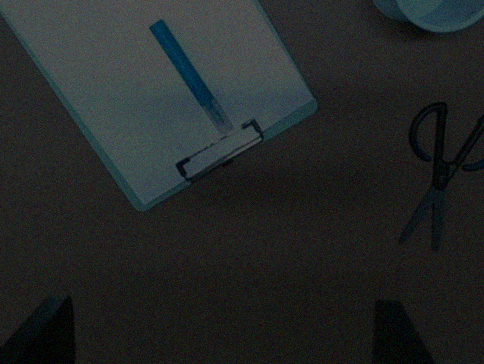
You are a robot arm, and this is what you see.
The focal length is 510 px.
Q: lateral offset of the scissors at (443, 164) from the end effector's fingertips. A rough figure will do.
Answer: 204 mm right
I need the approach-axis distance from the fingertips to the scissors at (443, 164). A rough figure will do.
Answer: ~370 mm
